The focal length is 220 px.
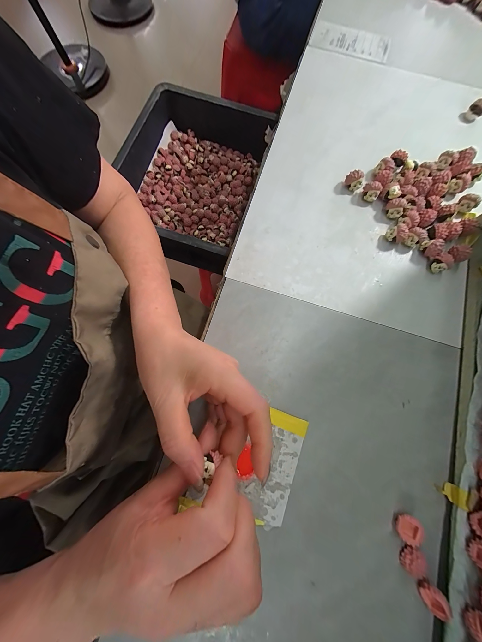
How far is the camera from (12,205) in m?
0.14

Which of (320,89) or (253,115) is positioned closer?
(320,89)

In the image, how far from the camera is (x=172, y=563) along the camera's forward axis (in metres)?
0.10

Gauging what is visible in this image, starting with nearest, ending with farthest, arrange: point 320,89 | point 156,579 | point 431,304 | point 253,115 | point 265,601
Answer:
point 156,579, point 265,601, point 431,304, point 320,89, point 253,115

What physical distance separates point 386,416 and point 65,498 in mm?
379

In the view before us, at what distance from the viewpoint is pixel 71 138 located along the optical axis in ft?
0.61

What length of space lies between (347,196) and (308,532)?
1.203 feet

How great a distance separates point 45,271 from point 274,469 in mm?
248

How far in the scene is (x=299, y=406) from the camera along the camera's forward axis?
21.6 cm

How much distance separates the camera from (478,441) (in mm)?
199

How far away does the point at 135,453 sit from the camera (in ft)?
0.94

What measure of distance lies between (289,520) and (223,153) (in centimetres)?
79.5

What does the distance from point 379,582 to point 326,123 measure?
1.678ft

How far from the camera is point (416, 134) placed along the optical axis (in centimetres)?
32.0

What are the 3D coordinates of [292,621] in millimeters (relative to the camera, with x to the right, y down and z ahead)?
(42, 249, 178)

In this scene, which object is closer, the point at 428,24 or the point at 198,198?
the point at 428,24

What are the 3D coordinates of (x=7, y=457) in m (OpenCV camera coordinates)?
(-0.167, 0.098, 0.154)

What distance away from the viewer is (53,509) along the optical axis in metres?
0.27

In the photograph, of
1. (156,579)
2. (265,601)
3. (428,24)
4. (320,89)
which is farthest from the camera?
(428,24)

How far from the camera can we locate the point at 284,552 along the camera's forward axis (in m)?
0.19

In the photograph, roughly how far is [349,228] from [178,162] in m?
0.56

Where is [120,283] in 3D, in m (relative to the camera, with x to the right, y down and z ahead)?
(-0.114, -0.035, 0.205)

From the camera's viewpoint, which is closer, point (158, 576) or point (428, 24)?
point (158, 576)
